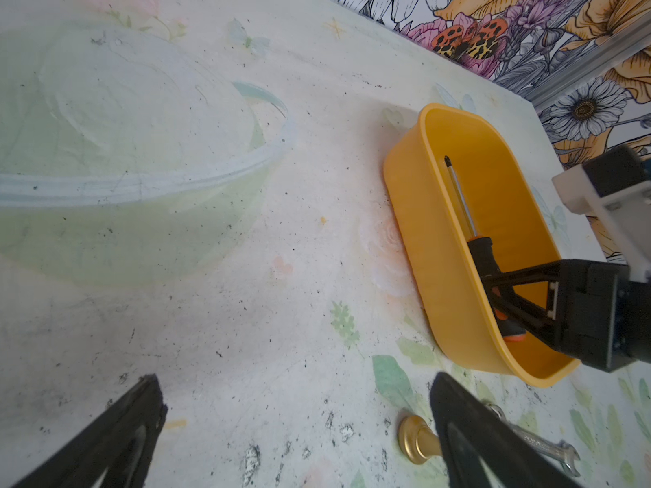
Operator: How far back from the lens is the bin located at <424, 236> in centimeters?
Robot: 26.5 centimetres
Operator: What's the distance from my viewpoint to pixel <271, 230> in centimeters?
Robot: 21.9 centimetres
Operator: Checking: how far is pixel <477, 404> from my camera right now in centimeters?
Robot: 8.2 centimetres
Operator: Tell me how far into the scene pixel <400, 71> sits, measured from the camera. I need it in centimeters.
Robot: 41.6 centimetres
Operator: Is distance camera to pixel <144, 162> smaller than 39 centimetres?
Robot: Yes
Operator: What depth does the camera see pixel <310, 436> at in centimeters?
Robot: 18.6 centimetres
